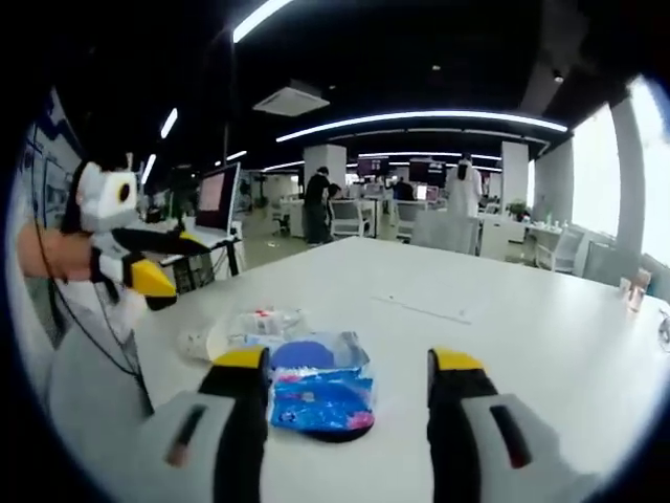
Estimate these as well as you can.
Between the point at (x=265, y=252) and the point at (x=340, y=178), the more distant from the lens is the point at (x=340, y=178).
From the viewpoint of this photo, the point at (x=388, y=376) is 32 cm away.
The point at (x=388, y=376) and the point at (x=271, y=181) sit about 584 cm from each other.
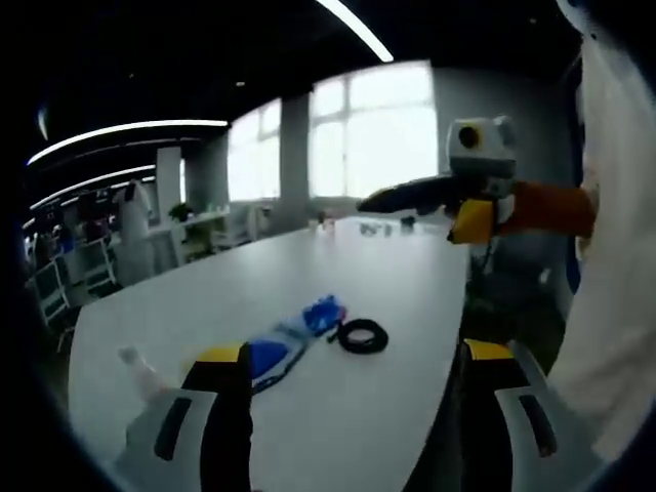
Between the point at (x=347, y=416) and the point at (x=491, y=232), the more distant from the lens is the point at (x=347, y=416).
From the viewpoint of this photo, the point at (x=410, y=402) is 29 cm away.
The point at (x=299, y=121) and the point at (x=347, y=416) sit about 340 cm from each other.
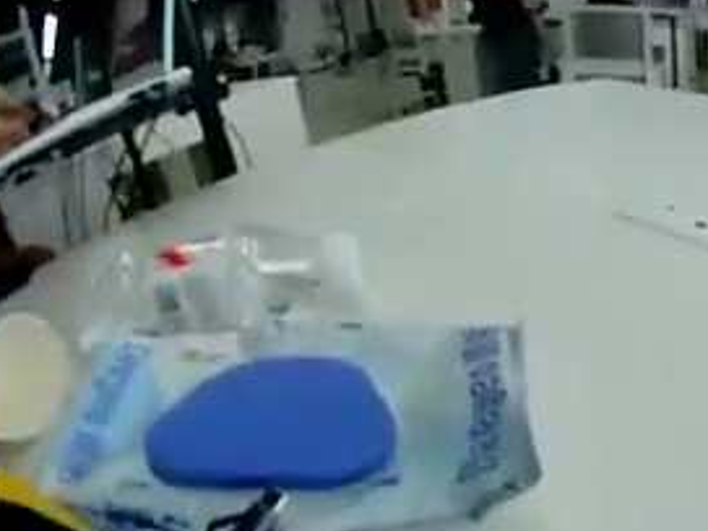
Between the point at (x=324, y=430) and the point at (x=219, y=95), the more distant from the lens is the point at (x=219, y=95).
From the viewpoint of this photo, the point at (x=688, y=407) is 19 cm away.
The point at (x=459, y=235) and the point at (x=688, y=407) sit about 21 cm from each other.
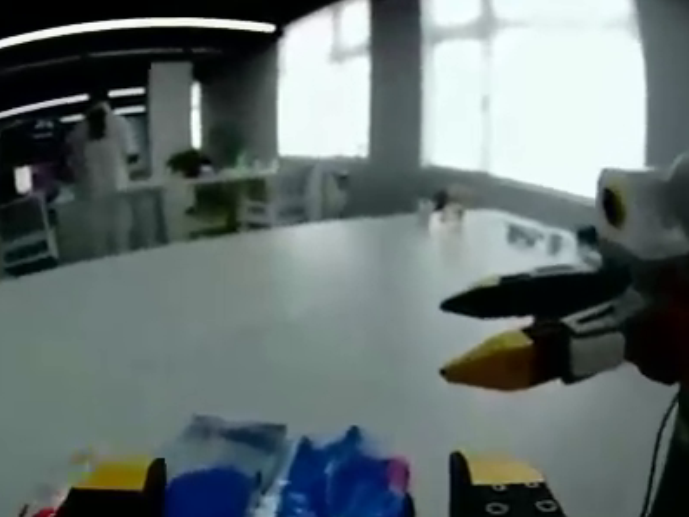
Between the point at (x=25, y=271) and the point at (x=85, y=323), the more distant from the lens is the point at (x=25, y=271).
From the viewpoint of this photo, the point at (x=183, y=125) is 513 cm away.
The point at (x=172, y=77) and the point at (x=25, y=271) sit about 409 cm from each other.
